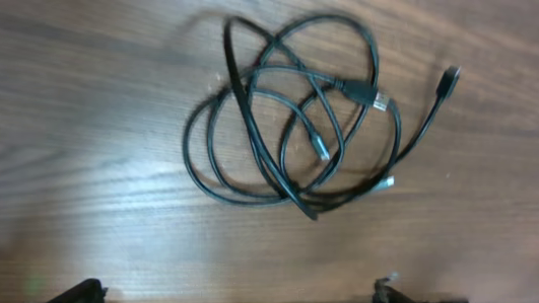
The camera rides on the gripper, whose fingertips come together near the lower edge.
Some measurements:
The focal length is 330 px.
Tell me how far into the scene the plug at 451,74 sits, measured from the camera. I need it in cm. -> 26.7
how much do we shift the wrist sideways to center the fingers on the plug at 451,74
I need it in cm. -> 17.1 right
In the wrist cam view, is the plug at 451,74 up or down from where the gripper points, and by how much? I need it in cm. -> 3.4 up
